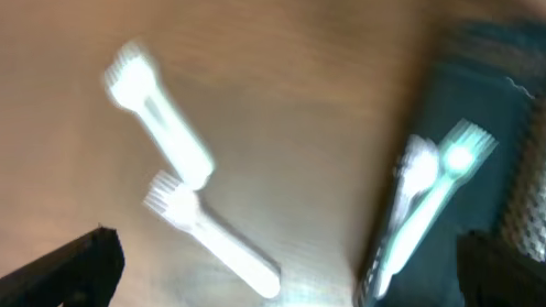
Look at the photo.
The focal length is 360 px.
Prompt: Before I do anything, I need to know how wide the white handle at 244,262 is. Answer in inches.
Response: 1.1

